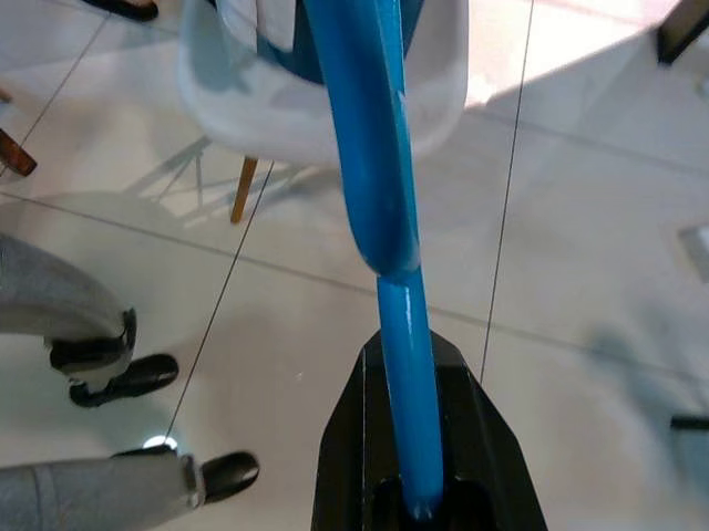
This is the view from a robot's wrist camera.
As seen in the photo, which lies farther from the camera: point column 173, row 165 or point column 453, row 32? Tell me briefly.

It's point column 173, row 165.

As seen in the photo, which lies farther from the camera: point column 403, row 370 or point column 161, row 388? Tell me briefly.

It's point column 161, row 388.

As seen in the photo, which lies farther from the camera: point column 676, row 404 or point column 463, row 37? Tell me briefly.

It's point column 676, row 404.

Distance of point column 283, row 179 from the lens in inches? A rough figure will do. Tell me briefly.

It's 40in away.

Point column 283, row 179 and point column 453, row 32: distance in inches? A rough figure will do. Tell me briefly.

19in or so.

